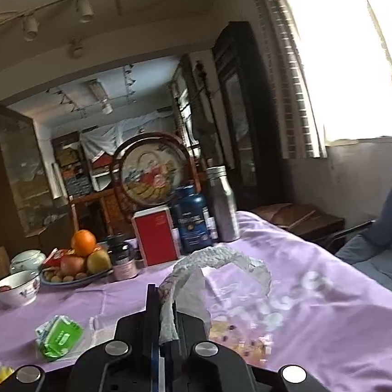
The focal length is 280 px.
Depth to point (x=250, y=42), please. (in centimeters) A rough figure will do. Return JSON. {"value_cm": 181}
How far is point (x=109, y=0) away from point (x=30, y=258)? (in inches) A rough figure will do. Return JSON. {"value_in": 80}
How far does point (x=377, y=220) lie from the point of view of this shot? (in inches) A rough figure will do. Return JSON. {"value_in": 40}
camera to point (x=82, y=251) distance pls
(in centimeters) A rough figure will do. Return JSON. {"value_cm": 73}
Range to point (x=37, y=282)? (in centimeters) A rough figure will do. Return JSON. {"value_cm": 65}
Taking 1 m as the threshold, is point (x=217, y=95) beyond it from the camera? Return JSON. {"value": true}
